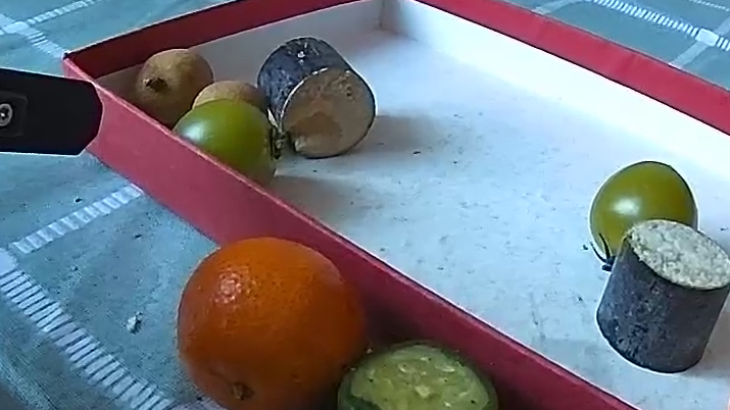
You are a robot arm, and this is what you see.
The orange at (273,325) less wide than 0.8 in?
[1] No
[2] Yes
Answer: 1
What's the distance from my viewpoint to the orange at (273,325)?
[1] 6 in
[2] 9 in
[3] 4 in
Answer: 1
